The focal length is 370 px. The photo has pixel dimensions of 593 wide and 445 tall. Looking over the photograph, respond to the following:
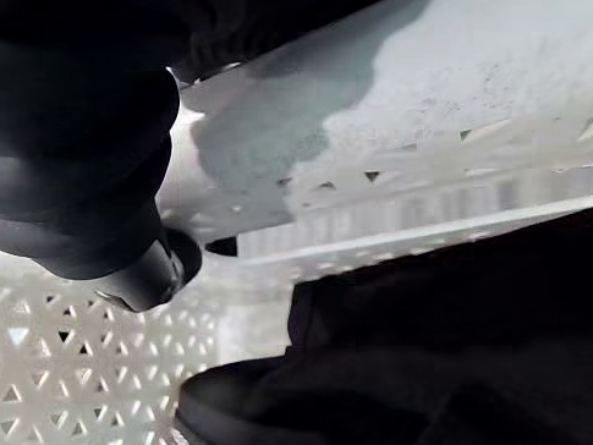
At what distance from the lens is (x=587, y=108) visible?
0.078m

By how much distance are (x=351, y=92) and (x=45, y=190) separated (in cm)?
5.7

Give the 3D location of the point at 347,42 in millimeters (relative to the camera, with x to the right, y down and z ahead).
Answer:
(10, -35, 72)

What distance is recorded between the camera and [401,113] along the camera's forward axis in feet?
0.253

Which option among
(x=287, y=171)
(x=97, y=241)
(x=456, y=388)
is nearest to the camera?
(x=97, y=241)

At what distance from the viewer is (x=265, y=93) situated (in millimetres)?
78

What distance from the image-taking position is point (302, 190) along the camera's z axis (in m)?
0.098

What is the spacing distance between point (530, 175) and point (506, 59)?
0.057 metres

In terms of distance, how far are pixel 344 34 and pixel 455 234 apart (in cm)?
11.3

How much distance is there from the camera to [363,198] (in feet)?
0.351

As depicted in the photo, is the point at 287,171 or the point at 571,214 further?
the point at 571,214

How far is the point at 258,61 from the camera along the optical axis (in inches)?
2.99

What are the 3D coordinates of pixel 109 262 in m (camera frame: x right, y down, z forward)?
(-0.038, 0.008, 0.071)

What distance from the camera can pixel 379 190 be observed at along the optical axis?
0.340ft

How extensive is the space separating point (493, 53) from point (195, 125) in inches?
2.40

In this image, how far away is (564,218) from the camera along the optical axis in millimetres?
158

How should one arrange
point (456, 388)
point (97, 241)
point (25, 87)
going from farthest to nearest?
1. point (456, 388)
2. point (97, 241)
3. point (25, 87)

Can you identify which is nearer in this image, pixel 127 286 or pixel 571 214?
pixel 127 286

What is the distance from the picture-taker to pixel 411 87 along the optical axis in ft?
0.241

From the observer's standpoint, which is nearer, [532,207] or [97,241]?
[97,241]

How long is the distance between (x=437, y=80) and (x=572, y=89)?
0.025m

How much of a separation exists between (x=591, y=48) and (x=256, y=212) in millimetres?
80

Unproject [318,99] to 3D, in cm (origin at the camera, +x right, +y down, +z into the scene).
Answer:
(0.4, -2.5, 7.7)
